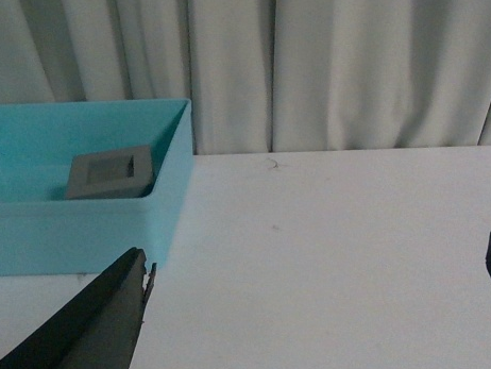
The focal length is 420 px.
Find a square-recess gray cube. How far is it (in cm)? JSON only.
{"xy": [117, 172], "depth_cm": 47.9}
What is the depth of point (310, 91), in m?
0.596
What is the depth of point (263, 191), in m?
0.575
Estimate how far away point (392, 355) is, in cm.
36.7
